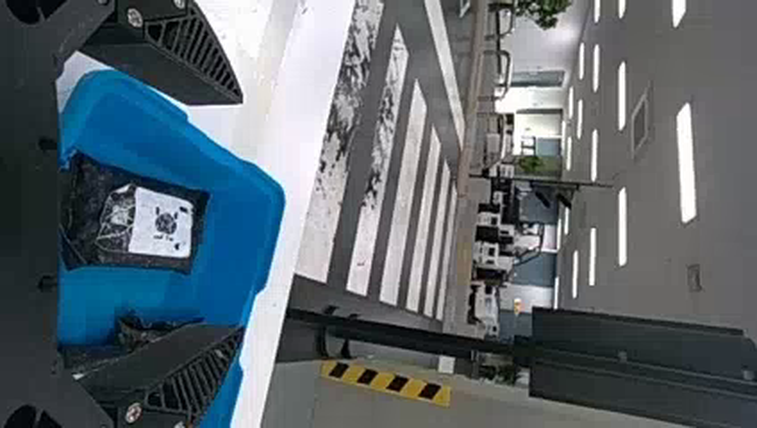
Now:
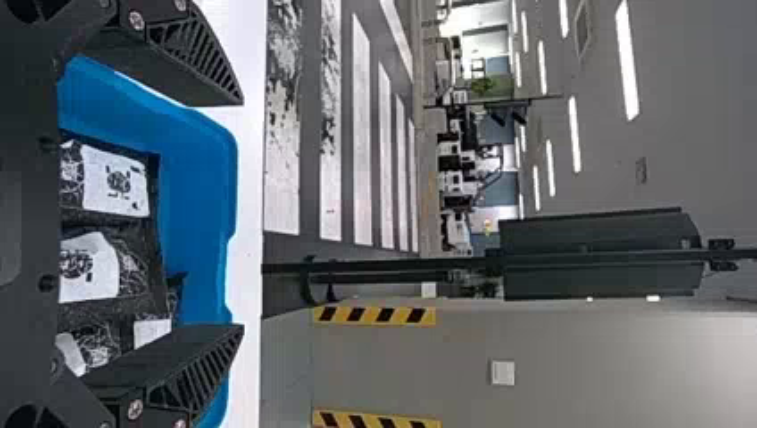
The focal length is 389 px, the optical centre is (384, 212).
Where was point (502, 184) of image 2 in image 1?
[539, 264]
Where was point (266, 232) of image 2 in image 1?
[296, 276]
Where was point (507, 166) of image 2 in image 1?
[547, 247]
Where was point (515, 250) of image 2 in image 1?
[546, 343]
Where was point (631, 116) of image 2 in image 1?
[686, 219]
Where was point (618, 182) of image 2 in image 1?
[666, 285]
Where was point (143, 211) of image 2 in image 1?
[184, 251]
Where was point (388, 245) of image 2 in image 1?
[412, 307]
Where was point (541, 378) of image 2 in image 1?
out of view
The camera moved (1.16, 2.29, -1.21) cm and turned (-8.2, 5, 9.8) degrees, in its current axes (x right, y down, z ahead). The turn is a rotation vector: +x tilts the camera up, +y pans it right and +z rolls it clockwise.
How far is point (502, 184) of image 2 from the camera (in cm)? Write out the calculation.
In image 1: (539, 264)
Lens distortion: small
Corrected for the turn = (539, 264) rotated by (8.2, -5, -9.8) degrees = (502, 184)
Shift in x = 502 − 502 = 0 px, too small to triangulate
Depth by eye ≈ 1085.1 cm
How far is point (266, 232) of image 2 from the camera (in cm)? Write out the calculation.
In image 1: (296, 276)
Lens distortion: small
Corrected for the turn = (296, 276) rotated by (8.2, -5, -9.8) degrees = (269, 238)
Shift in y = 238 − 232 = 6 px, too small to triangulate
Depth by eye ≈ 203.4 cm
